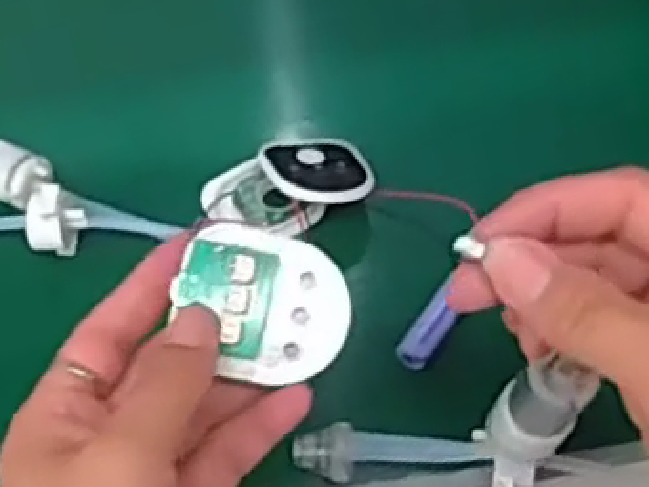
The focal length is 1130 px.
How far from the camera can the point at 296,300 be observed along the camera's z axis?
0.369 metres

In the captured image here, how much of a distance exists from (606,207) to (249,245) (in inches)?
4.54

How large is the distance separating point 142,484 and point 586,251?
14.8 centimetres

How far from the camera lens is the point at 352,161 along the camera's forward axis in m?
0.548

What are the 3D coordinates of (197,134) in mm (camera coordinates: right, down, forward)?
(-107, -92, 953)

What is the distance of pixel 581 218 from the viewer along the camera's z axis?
327mm

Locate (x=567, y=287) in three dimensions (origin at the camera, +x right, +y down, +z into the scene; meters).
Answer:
(0.068, 0.012, 0.322)

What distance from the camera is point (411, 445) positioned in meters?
0.470

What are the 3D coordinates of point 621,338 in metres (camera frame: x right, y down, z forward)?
(0.079, 0.026, 0.307)

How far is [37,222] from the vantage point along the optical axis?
507mm

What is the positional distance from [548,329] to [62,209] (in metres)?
0.267

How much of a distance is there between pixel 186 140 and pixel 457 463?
53.5cm

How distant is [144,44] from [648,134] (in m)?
0.382

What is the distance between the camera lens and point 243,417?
1.227 ft

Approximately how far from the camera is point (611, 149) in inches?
34.20

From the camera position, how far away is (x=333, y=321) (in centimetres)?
37.1

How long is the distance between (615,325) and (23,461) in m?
0.176

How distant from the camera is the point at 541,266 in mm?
324
